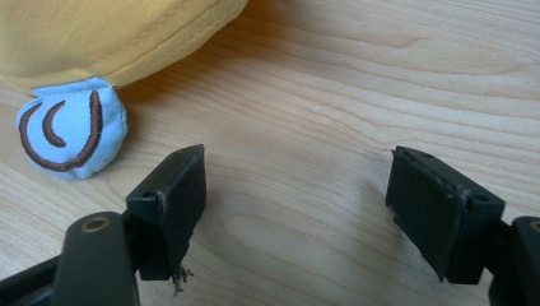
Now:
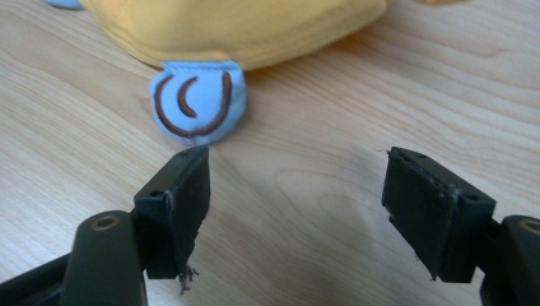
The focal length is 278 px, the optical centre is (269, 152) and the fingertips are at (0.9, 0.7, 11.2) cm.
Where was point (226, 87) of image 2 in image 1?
[94, 107]
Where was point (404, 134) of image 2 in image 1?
[319, 136]
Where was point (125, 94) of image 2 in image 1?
[4, 132]
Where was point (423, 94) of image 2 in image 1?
[337, 92]
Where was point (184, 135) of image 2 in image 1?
[57, 169]
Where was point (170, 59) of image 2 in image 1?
[37, 85]
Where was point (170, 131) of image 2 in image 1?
[41, 167]
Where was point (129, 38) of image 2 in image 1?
out of view
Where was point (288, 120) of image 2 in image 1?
[189, 137]
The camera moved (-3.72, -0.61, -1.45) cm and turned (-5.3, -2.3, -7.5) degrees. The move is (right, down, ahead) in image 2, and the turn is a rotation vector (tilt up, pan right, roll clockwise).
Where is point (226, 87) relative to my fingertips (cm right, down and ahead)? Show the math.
Match in image 1: (94, 107)
Lens distortion: small
Without the rotation = (94, 107) rotated by (5.3, 2.3, 7.5) degrees = (114, 60)
Parallax in x = 114 - 226 = -112 px
Pixels from centre = 114 - 269 = -155 px
Depth = (focal length × move right - pixels from centre × move ahead) / parallax = (278 × (-3.72) - (-155) × (-1.45)) / (-112) = (-1034.16 - 224.75) / (-112) = -1258.91 / (-112) = 11.2 cm
Right of the camera = (x - centre x) × depth / focal length = (226 - 269) × 11.2 / 278 = -1.7 cm
Down from the camera = (y - centre y) × depth / focal length = (87 - 152) × 11.2 / 278 = -2.6 cm
From the fingertips = (right, down, depth) - fingertips = (-1.7, -2.6, 11.2) - (0.9, 0.7, 11.2) = (-2.6, -3.3, 0.0) cm
If I closed now, would that point be between the fingertips? no
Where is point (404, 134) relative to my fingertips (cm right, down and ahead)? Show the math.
Match in image 1: (319, 136)
Lens distortion: small
Without the rotation = (319, 136) rotated by (5.3, 2.3, 7.5) degrees = (334, 117)
Parallax in x = 334 - 404 = -70 px
Pixels from centre = 334 - 269 = 65 px
Depth = (focal length × move right - pixels from centre × move ahead) / parallax = (278 × (-3.72) - 65 × (-1.45)) / (-70) = (-1034.16 - (-94.25)) / (-70) = -939.91 / (-70) = 13.4 cm
Right of the camera = (x - centre x) × depth / focal length = (404 - 269) × 13.4 / 278 = 6.5 cm
Down from the camera = (y - centre y) × depth / focal length = (134 - 152) × 13.4 / 278 = -0.9 cm
From the fingertips = (right, down, depth) - fingertips = (6.5, -0.9, 13.4) - (0.9, 0.7, 11.2) = (5.6, -1.6, 2.2) cm
If I closed now, would that point be between the fingertips? no
